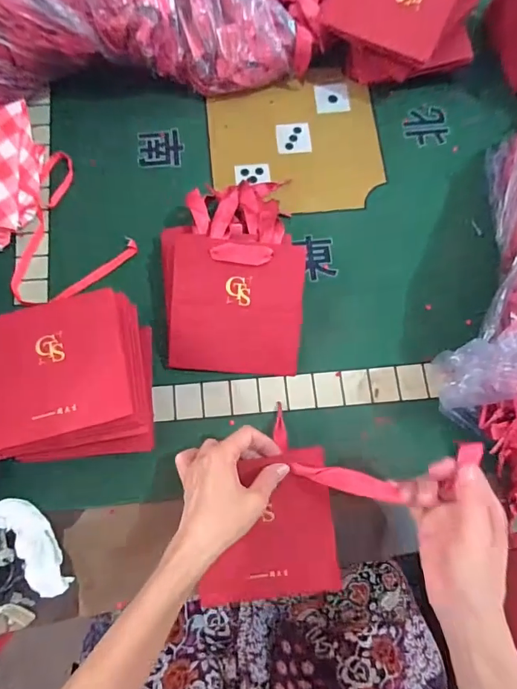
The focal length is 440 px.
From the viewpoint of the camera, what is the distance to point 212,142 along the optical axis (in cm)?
58.0

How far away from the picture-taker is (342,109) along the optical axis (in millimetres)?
604

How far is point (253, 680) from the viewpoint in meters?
0.409

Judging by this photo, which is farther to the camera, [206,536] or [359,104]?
[359,104]

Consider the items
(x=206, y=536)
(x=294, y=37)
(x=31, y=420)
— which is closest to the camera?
(x=206, y=536)

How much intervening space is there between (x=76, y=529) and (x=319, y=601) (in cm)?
28.7

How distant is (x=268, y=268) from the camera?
1.566 feet

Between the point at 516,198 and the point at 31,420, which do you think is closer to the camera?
the point at 31,420

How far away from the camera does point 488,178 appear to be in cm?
54.3

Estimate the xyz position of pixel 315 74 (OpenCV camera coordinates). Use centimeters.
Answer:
(7.4, -35.3, 61.8)

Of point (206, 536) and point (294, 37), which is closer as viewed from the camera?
point (206, 536)

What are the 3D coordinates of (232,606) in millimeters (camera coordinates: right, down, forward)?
(-31, 317, 501)

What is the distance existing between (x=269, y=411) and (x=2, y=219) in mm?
374

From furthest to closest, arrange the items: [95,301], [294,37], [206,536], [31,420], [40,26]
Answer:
1. [294,37]
2. [40,26]
3. [95,301]
4. [31,420]
5. [206,536]

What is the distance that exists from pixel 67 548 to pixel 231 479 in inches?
7.92

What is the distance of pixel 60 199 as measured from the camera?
54.5 centimetres

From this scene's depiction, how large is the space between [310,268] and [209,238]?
0.428 feet

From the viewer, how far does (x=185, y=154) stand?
22.63 inches

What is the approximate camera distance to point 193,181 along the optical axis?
56.8 centimetres

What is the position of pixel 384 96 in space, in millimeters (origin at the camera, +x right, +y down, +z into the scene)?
(162, -319, 607)

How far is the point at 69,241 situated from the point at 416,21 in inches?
18.98

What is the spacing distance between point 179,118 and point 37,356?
1.202ft

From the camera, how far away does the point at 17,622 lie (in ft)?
1.324
